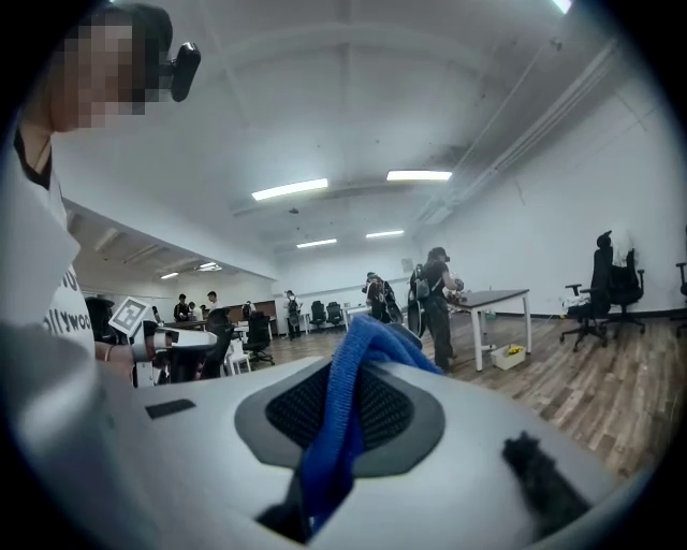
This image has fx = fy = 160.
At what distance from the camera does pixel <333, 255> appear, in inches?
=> It's roughly 245.0 in from the lens.
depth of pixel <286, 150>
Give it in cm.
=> About 236.3 cm.
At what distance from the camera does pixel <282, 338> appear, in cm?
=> It's about 517.3 cm away.
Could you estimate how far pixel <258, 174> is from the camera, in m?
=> Its depth is about 2.672 m.
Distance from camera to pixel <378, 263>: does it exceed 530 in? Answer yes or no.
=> No.
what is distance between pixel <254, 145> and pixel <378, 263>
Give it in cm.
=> About 531.8 cm apart.
